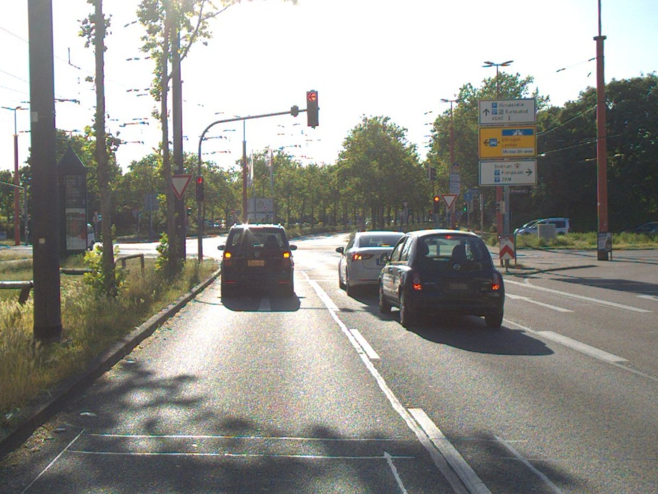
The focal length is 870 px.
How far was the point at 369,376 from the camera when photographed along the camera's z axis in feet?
30.3

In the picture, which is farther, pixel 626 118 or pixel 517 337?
pixel 626 118

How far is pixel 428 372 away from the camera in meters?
9.60

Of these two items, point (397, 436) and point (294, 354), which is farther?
point (294, 354)

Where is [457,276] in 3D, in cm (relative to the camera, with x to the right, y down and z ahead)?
(203, 44, 1395)

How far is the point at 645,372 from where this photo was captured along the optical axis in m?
9.84

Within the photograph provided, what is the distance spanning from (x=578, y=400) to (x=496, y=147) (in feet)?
89.6

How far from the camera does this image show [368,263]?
20.2 meters

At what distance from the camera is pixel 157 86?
23.8 meters

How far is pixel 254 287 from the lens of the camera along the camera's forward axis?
20.0 m

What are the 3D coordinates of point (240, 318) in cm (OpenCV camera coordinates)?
(-155, 118, 1512)

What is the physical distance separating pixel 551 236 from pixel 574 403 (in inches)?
2161

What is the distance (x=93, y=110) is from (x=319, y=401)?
28.5 ft

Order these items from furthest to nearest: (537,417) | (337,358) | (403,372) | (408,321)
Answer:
(408,321) > (337,358) > (403,372) > (537,417)

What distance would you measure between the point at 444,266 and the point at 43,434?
28.7ft

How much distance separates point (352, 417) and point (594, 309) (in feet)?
35.6

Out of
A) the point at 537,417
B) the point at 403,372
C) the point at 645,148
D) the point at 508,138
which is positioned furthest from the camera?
the point at 645,148

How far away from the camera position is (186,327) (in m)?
13.5

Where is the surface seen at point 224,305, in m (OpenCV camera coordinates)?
(-2.15, 1.14, 17.79)

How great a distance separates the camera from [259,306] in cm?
1724

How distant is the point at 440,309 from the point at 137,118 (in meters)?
27.5

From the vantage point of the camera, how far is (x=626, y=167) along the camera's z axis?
260 ft

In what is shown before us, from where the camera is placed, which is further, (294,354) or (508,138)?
(508,138)
